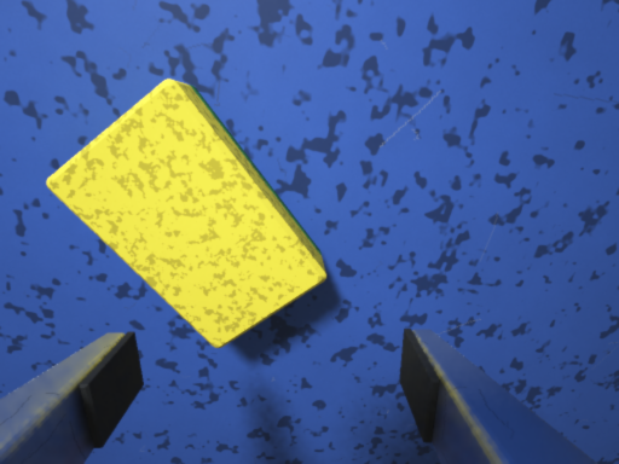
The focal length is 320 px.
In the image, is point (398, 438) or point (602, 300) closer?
point (602, 300)

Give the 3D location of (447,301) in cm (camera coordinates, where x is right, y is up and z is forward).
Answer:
(7.3, -3.7, 17.0)

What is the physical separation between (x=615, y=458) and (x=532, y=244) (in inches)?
7.54

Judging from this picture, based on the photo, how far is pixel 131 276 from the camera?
154mm

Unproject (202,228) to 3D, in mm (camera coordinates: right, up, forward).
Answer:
(-40, 1, 120)

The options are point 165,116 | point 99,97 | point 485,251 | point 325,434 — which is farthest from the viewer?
point 325,434

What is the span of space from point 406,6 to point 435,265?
11.3 cm

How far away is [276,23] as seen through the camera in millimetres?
122

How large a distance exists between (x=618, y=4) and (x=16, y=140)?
0.246 meters

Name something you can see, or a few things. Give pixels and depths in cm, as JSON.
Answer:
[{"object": "sponge", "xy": [191, 214], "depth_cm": 11.8}]

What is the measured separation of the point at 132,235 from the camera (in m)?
0.120

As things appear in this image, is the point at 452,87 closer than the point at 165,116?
No

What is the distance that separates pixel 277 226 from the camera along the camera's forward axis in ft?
0.400

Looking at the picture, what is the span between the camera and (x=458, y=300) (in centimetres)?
17.0

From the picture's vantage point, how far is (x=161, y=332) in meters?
0.166

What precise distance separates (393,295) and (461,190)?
2.41 inches

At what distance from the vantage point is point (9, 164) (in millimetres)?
133

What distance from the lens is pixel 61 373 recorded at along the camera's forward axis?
0.235ft
